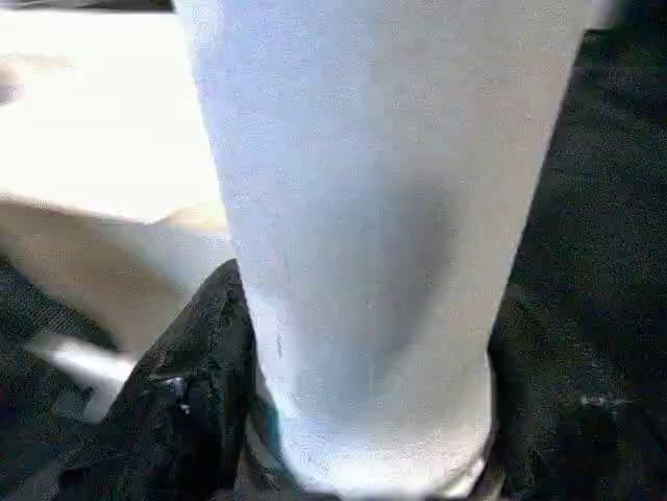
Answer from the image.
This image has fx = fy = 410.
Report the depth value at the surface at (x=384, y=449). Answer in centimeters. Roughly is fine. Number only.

8

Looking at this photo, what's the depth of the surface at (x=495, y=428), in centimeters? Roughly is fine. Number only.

8

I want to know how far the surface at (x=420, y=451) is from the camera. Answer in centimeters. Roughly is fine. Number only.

7

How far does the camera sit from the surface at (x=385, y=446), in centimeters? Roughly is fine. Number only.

7

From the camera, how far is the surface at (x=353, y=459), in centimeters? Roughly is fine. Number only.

8

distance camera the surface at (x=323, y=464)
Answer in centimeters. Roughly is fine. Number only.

8

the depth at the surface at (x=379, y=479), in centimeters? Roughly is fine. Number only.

7

